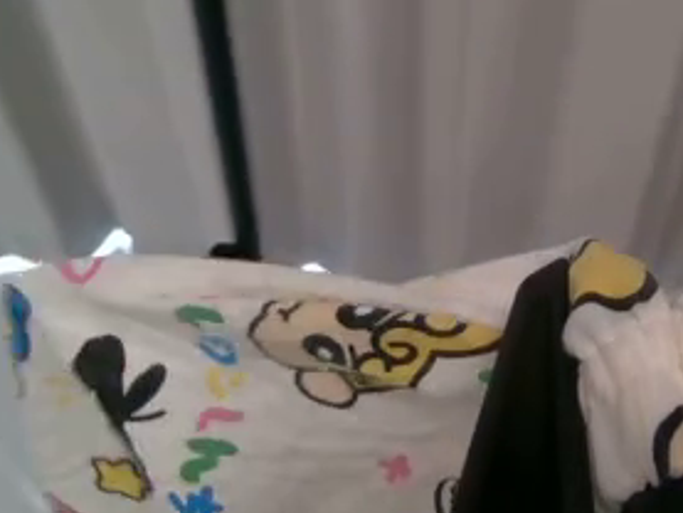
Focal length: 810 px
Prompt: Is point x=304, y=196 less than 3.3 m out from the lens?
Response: Yes

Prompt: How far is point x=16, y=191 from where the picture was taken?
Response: 1.4 m

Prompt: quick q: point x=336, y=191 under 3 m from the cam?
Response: Yes

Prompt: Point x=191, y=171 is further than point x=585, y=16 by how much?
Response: 0.3 m

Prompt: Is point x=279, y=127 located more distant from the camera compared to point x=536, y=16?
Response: Yes

